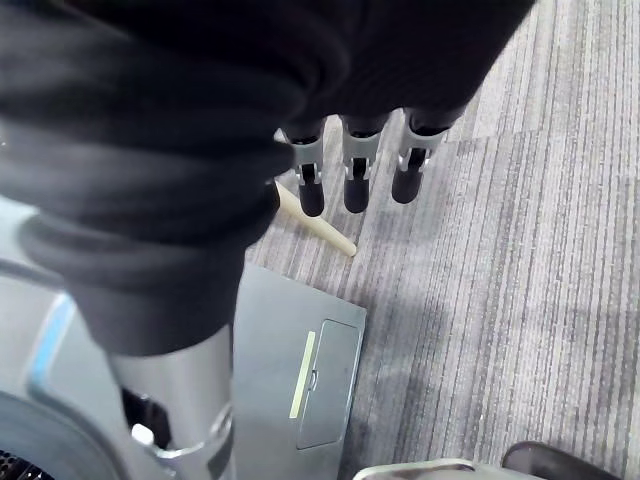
Based on this photo, what's the distance between the surface at (547, 47) and the surface at (638, 262)?
36.1 centimeters
Checking: how far is the surface at (547, 47) from my camera right now?
48.8 centimeters
Pick the nearer of the surface at (375, 141) and the surface at (164, 411).
the surface at (164, 411)
is the surface at (476, 188) nearer to camera compared to the surface at (56, 35)
Write 1 for yes and 0 for no.
0
